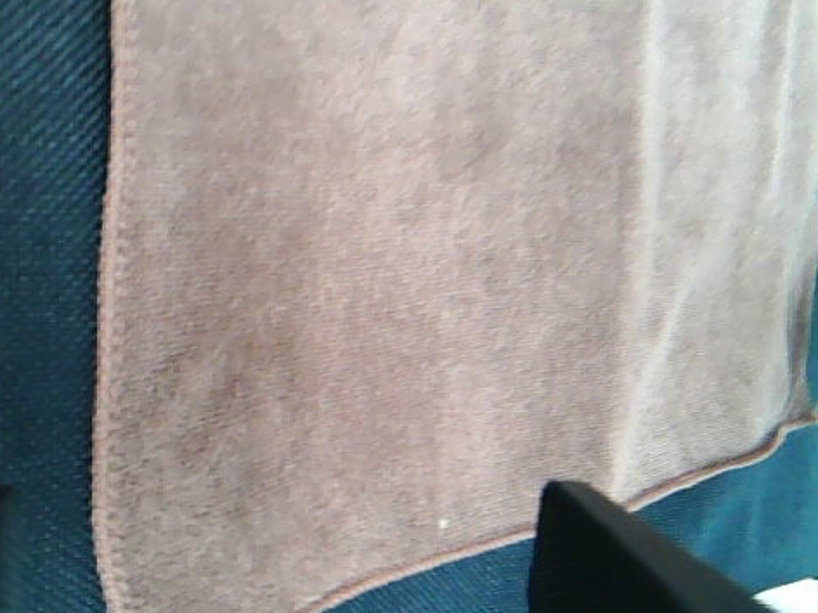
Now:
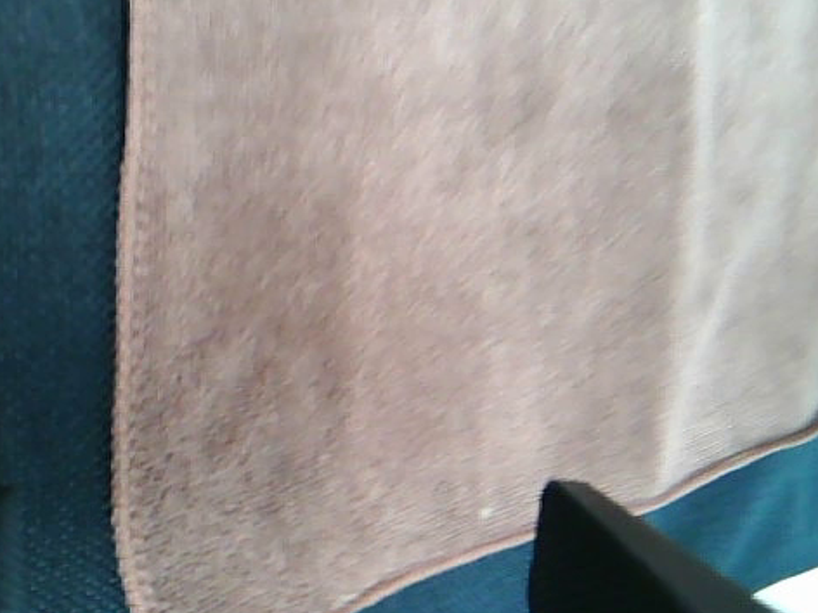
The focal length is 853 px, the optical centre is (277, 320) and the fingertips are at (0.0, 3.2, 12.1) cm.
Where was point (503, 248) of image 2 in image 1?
[459, 275]
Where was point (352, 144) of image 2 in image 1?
[316, 179]
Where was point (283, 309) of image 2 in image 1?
[252, 328]
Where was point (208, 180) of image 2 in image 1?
[183, 210]
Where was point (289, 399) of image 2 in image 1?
[257, 412]
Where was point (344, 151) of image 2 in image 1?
[308, 185]
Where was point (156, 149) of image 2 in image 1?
[136, 182]
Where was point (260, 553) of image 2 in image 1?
[228, 554]
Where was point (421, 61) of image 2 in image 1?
[381, 103]
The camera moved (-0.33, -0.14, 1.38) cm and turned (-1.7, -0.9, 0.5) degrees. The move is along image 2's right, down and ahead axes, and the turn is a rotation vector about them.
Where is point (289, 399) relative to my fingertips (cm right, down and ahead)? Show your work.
Same point in image 1: (257, 412)
Lens distortion: small
Corrected for the turn = (257, 412) rotated by (1.7, 0.9, -0.5) degrees = (271, 387)
Shift in x = 271 - 289 = -18 px
Pixels from centre = 271 - 277 = -6 px
Depth = (focal length × move right - pixels from centre × move ahead) / shift = (853 × (-0.33) - (-6) × 1.38) / (-18) = (-281.49 - (-8.28)) / (-18) = -273.21 / (-18) = 15.2 cm
Right of the camera = (x - centre x) × depth / focal length = (289 - 277) × 15.2 / 853 = 0.2 cm
Down from the camera = (y - centre y) × depth / focal length = (399 - 320) × 15.2 / 853 = 1.4 cm
Offset = (right, down, depth) - fingertips = (0.2, 1.4, 15.2) - (0.0, 3.2, 12.1) = (0.2, -1.8, 3.1) cm
If I closed now, would that point be between the fingertips? no
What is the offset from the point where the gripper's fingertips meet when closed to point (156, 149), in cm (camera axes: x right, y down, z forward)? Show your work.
Same point in image 1: (136, 182)
Lens distortion: small
Corrected for the turn = (136, 182) rotated by (1.7, 0.9, -0.5) degrees = (148, 157)
Shift in x = 148 - 156 = -8 px, too small to triangulate
Depth by eye ≈ 13.6 cm
Right of the camera = (x - centre x) × depth / focal length = (156 - 277) × 13.6 / 853 = -1.9 cm
Down from the camera = (y - centre y) × depth / focal length = (149 - 320) × 13.6 / 853 = -2.7 cm
Offset = (right, down, depth) - fingertips = (-1.9, -2.7, 13.6) - (0.0, 3.2, 12.1) = (-1.9, -5.9, 1.5) cm
If I closed now, would that point be between the fingertips? no
